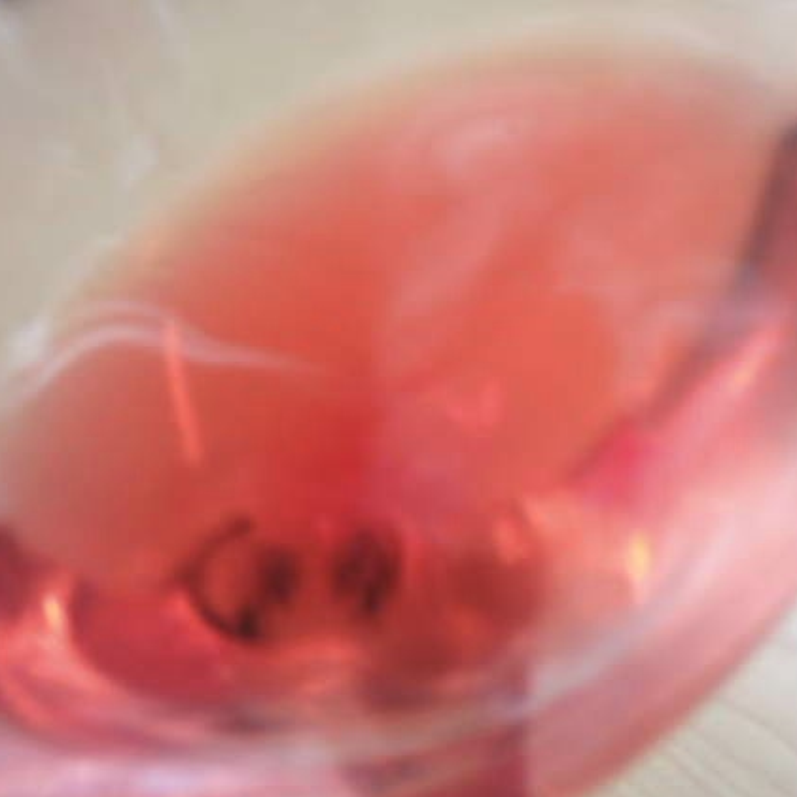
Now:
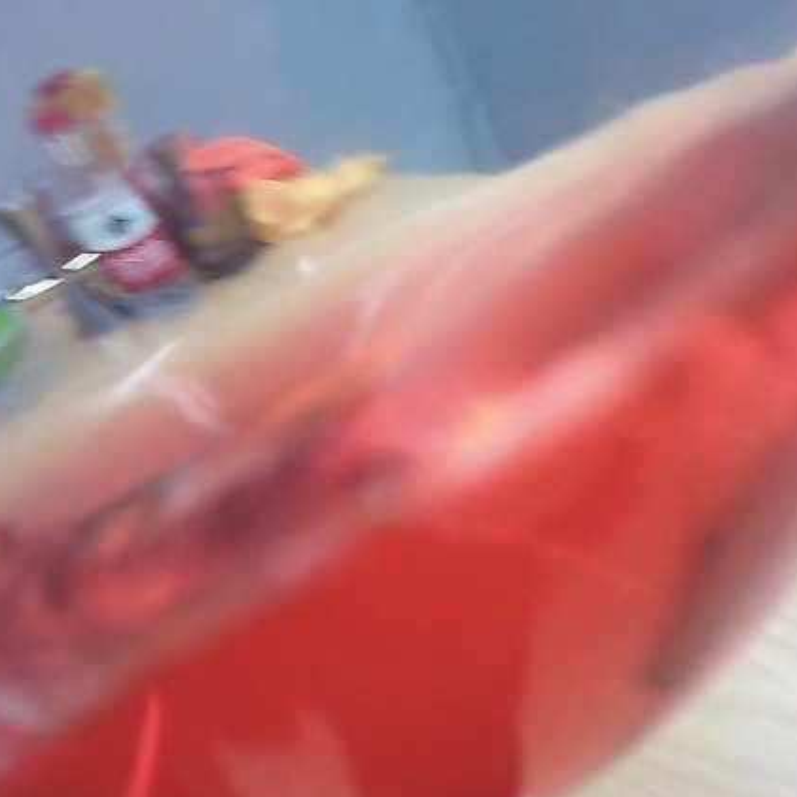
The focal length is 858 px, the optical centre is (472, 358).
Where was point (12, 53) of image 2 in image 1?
out of view
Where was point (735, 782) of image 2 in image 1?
out of view
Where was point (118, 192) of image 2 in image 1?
out of view
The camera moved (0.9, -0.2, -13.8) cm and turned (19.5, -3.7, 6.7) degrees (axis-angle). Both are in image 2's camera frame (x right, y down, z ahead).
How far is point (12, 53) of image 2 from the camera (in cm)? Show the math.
Same point in image 1: out of view, so can't triangulate
Depth ≈ 104.9 cm
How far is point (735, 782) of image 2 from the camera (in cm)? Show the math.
Same point in image 1: out of view, so can't triangulate
Depth ≈ 27.9 cm
